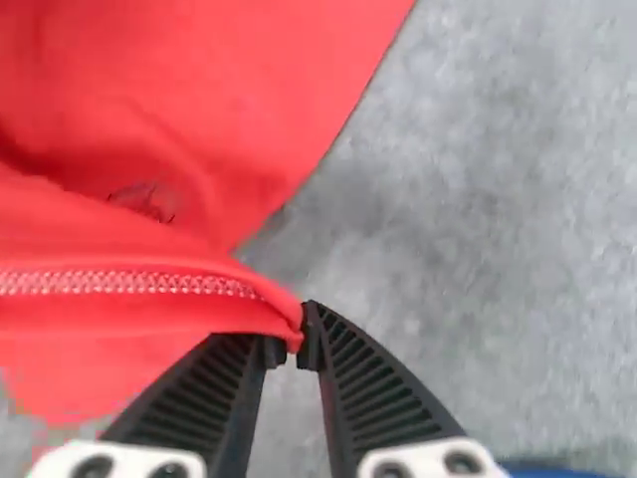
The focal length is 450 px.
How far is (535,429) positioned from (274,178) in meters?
0.22

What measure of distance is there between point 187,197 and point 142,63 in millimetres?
60

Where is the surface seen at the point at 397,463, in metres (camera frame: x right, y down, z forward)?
(0.012, 0.037, 0.075)

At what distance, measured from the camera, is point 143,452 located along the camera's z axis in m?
0.07

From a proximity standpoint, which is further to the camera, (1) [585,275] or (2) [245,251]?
(1) [585,275]

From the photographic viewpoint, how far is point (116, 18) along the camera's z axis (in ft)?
0.62

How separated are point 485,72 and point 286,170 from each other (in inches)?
4.72

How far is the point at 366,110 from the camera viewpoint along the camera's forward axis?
227mm

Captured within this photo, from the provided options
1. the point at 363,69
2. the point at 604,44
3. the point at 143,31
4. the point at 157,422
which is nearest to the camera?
the point at 157,422

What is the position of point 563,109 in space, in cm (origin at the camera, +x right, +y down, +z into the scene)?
(13.1, -7.2, 25.0)

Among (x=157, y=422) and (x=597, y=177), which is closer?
(x=157, y=422)

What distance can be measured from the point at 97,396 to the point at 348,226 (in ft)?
0.47

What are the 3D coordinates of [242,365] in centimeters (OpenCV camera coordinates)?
(-2.0, 2.9, 10.4)

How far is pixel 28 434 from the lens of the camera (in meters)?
0.21

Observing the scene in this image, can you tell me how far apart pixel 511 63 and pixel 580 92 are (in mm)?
46

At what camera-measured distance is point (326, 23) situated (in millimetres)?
216

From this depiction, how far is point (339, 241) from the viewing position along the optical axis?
0.23 m

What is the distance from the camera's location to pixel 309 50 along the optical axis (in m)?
0.21

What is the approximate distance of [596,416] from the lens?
28.6 centimetres

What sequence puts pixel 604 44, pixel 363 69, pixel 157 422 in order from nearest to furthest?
pixel 157 422
pixel 363 69
pixel 604 44

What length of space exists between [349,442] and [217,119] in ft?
0.52

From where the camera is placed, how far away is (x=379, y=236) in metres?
0.24

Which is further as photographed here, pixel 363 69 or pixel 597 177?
pixel 597 177
